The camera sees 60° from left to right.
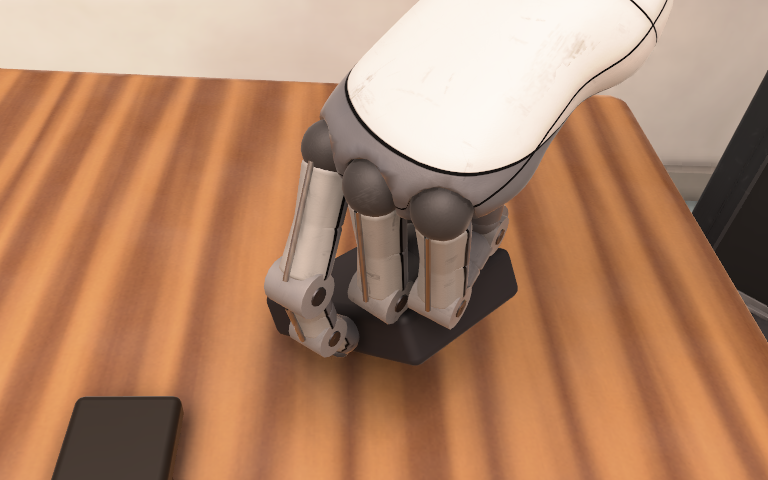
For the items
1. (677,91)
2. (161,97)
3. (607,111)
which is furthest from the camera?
(677,91)

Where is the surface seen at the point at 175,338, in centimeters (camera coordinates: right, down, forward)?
(-10.2, 4.8, 32.4)

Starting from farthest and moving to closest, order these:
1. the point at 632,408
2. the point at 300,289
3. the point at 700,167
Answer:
the point at 700,167
the point at 632,408
the point at 300,289

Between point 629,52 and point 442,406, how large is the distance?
18.1 cm

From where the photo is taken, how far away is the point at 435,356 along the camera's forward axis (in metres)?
0.330

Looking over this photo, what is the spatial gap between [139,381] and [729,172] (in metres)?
0.975

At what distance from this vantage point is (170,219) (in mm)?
384

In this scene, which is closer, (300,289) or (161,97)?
(300,289)

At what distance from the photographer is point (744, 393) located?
32.9cm

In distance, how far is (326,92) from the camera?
49.7cm

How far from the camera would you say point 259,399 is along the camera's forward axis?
0.304 metres

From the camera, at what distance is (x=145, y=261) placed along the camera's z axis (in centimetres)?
35.9

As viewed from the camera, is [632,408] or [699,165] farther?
[699,165]

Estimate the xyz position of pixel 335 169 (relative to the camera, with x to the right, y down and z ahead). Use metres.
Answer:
(-0.015, -0.022, 0.205)

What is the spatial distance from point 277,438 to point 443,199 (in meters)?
0.159

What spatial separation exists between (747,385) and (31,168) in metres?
0.420

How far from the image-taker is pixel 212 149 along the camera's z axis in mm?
435

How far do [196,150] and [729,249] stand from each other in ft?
3.098

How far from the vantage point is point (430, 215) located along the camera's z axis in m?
0.183

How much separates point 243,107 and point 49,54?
1116mm

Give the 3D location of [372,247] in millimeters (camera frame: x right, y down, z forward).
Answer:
(-4, 2, 209)

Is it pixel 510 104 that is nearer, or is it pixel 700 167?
pixel 510 104

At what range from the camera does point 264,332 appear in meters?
0.331
